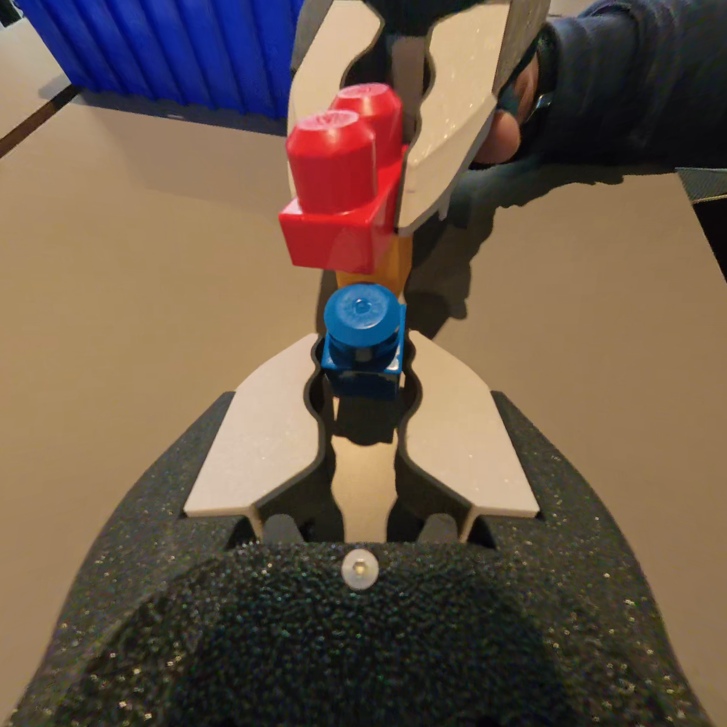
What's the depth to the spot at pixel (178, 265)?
Estimated at 21.3 centimeters.

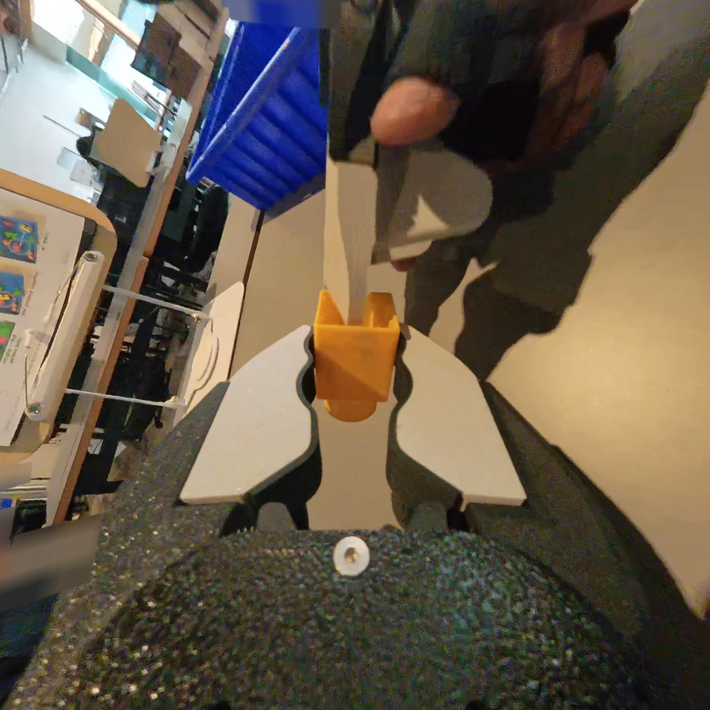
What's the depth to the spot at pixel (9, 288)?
Estimated at 34.5 centimeters.

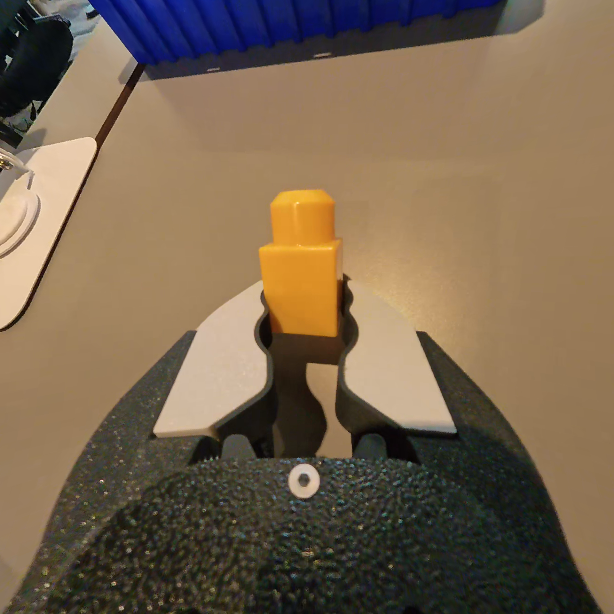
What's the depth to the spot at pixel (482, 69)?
Estimated at 17.7 centimeters.

